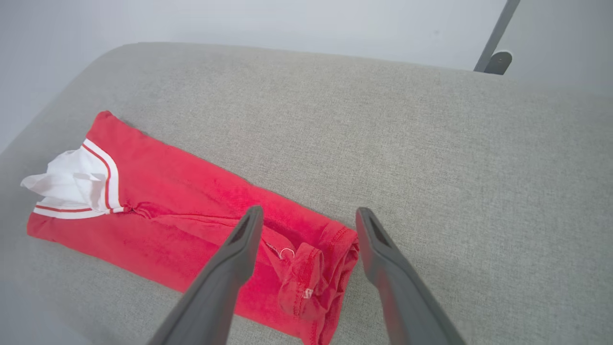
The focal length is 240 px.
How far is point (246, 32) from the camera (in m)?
0.634
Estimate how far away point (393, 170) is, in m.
0.259
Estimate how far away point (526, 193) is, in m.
0.232
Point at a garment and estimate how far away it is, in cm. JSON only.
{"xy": [143, 206], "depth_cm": 26.5}
